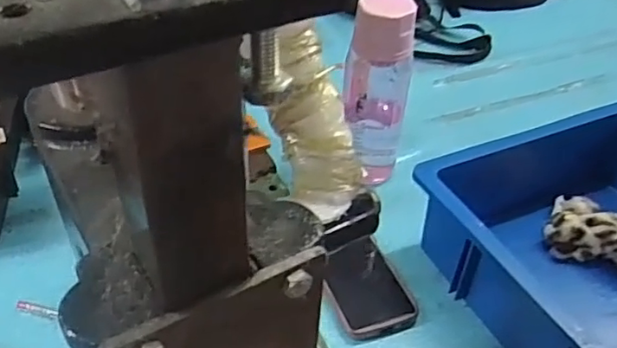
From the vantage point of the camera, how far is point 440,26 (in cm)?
111.9

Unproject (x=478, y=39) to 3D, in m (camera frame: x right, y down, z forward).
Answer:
(0.297, -0.236, 1.056)

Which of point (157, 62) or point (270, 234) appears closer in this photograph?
point (157, 62)

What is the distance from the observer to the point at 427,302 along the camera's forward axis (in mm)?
623

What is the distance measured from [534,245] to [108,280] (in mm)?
594

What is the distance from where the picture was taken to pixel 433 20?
44.61 inches

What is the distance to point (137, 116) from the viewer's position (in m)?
0.130

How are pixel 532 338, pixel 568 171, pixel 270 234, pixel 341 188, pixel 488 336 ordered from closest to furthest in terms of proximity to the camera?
1. pixel 270 234
2. pixel 341 188
3. pixel 532 338
4. pixel 488 336
5. pixel 568 171

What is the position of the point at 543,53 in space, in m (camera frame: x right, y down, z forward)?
(0.421, -0.217, 1.094)

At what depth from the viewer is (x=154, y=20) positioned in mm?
117

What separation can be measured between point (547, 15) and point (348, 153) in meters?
1.098

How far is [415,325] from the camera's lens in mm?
598

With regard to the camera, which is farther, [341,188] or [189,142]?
[341,188]

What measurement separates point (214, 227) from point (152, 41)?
0.214 ft

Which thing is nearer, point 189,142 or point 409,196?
point 189,142

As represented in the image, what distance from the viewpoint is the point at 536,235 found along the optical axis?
27.42 inches

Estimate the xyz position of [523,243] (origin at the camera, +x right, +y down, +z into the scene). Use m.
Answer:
(0.243, 0.080, 0.681)

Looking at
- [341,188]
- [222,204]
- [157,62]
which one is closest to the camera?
[157,62]

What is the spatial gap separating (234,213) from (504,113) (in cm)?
79.7

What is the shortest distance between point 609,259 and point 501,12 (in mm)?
690

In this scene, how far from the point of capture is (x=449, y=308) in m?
0.616

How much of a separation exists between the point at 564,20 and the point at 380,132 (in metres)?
0.681

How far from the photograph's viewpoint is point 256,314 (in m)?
0.195
